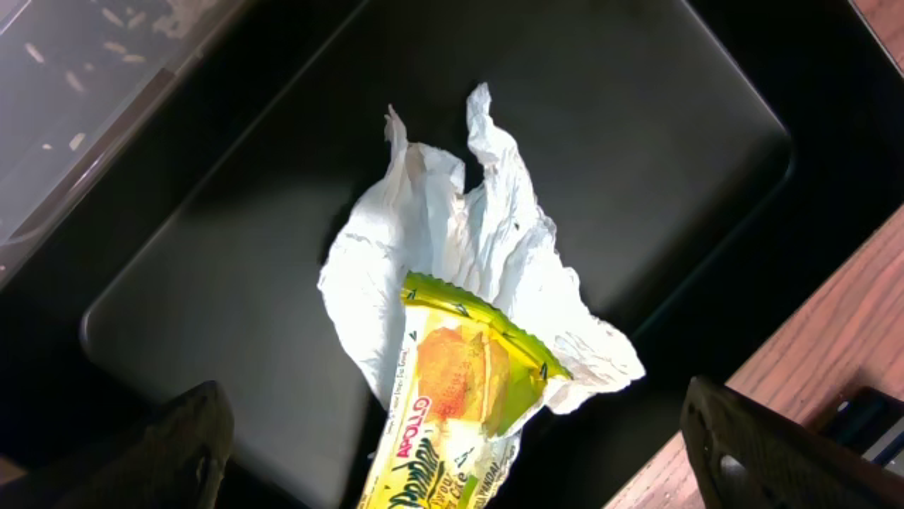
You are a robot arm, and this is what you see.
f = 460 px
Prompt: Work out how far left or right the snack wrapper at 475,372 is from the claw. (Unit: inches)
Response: right 0.3 inches

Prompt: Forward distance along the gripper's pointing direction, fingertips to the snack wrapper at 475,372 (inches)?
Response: approximately 1.5 inches

